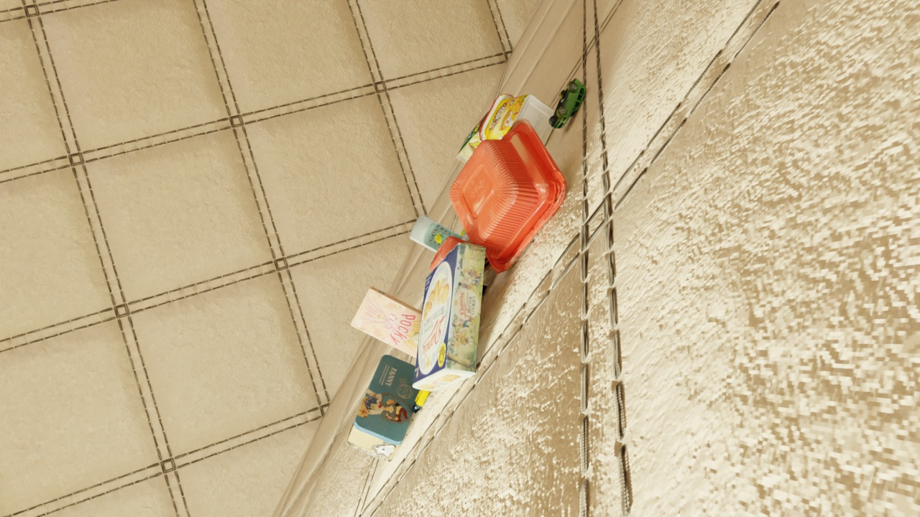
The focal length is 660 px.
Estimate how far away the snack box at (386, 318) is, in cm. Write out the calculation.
Edge pixels: (358, 308), (418, 338)
Physical span ≈ 13.2 cm
Apparent span = √((418 - 358)² + (338 - 308)²) = 67 px
Distance = focal length · physical span / apparent span = 660 · 13.2 / 67 = 130.0 cm
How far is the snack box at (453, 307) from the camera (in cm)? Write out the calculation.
Edge pixels: (459, 242), (443, 388)
Physical span ≈ 21.3 cm
Apparent span = √((459 - 443)² + (388 - 242)²) = 147 px
Distance = focal length · physical span / apparent span = 660 · 21.3 / 147 = 95.6 cm
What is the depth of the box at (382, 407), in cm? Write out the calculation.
Edge pixels: (406, 361), (368, 454)
Physical span ≈ 16.8 cm
Apparent span = √((406 - 368)² + (454 - 361)²) = 100 px
Distance = focal length · physical span / apparent span = 660 · 16.8 / 100 = 110.9 cm
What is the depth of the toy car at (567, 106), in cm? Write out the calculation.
Edge pixels: (580, 81), (554, 128)
Physical span ≈ 9.0 cm
Apparent span = √((580 - 554)² + (128 - 81)²) = 54 px
Distance = focal length · physical span / apparent span = 660 · 9.0 / 54 = 110.0 cm
